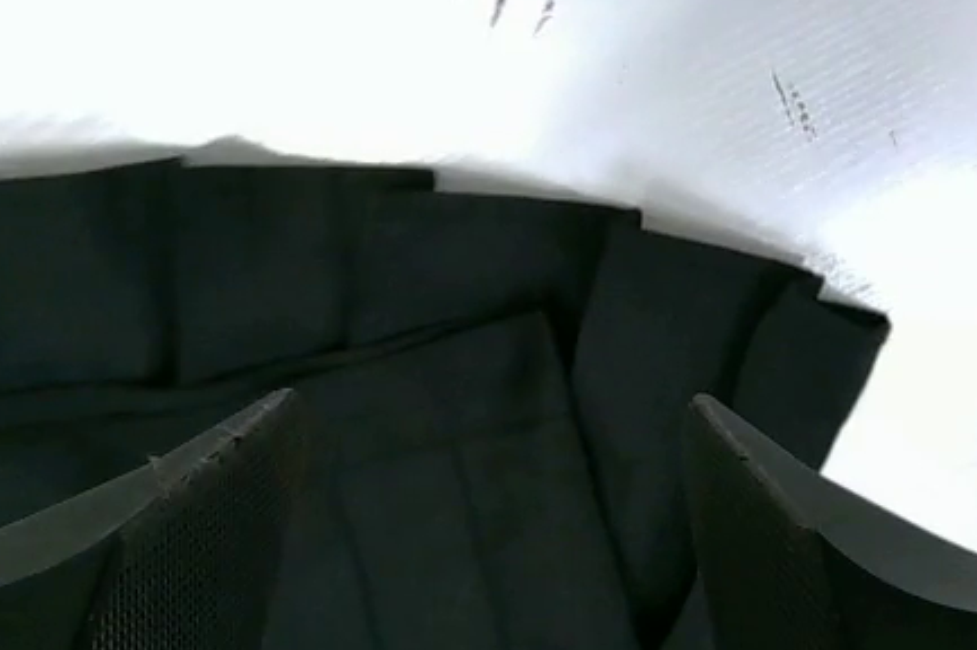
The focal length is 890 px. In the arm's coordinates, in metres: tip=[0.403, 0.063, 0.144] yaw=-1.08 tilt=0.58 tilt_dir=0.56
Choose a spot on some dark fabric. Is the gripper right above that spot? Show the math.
Dark fabric: at (488, 633)
Going straight down, the gripper lands at: (526, 242)
Error right in the image ~ -0.014 m
Error up in the image ~ -0.136 m
Image right, in the arm's axes = (cos(yaw), sin(yaw)) = (cos(-1.08), sin(-1.08)) = (0.471, -0.882)
Image up, in the arm's axes = (-sin(yaw), cos(yaw)) = (0.882, 0.471)
Move = error right * image right + error up * image up = -0.014 * (0.471, -0.882) + (-0.136) * (0.882, 0.471) = (-0.127, -0.052) m
Goal = tip + move = (0.403, 0.063) + (-0.127, -0.052) = (0.276, 0.011) m
Length of the move = sqrt((-0.127)**2 + (-0.052)**2) = 0.137 m
Lined up (within 0.02 m)? 0.137 >= 0.02, so no
